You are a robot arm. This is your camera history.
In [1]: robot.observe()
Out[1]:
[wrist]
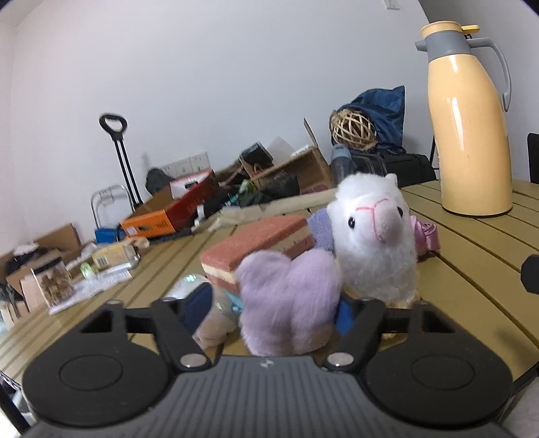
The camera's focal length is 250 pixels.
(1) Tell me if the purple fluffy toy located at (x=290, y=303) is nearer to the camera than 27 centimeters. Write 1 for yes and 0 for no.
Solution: 1
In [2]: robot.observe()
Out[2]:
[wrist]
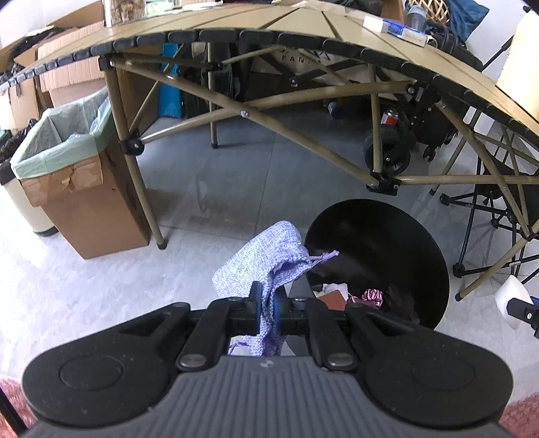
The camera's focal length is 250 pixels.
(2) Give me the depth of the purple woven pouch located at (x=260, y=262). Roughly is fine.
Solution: 14 centimeters
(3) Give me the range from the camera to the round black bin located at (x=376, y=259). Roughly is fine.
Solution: 44 centimeters
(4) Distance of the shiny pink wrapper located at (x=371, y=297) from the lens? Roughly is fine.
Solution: 46 centimeters
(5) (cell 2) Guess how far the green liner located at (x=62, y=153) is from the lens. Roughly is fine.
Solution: 30 centimeters
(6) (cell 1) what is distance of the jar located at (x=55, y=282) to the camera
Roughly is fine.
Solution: 38 centimeters
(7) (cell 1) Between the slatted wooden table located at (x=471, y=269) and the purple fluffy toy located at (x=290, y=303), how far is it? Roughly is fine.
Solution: 21 centimeters
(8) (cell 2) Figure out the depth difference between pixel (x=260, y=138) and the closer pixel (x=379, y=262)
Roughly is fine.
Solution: 47 centimeters
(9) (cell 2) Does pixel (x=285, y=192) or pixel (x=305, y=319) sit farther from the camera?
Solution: pixel (x=285, y=192)
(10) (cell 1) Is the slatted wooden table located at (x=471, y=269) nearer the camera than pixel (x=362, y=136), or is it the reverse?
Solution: the slatted wooden table located at (x=471, y=269)
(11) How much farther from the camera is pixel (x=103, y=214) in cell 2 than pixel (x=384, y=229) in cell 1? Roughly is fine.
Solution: 34 centimeters
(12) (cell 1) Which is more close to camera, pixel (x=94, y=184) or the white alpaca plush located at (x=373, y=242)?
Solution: the white alpaca plush located at (x=373, y=242)
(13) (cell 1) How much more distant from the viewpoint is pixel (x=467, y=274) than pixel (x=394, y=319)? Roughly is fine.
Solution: 10 centimeters
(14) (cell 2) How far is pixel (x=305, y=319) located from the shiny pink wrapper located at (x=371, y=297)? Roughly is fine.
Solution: 43 centimeters
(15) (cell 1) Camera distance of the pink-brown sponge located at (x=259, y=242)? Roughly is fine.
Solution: 22 centimeters
